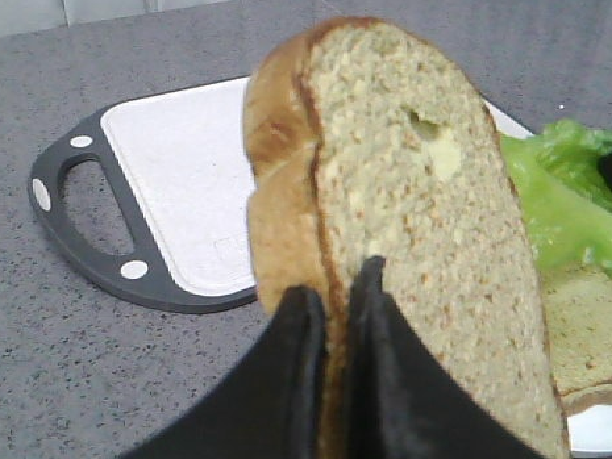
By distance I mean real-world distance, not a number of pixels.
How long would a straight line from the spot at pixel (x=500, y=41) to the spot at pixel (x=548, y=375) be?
0.542 meters

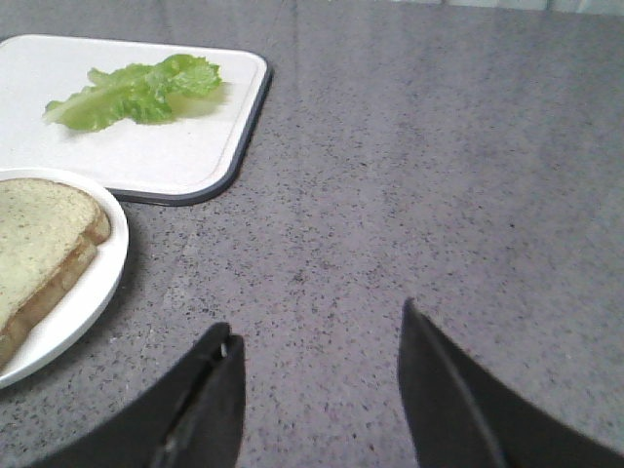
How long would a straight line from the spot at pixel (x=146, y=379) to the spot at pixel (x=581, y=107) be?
0.461 meters

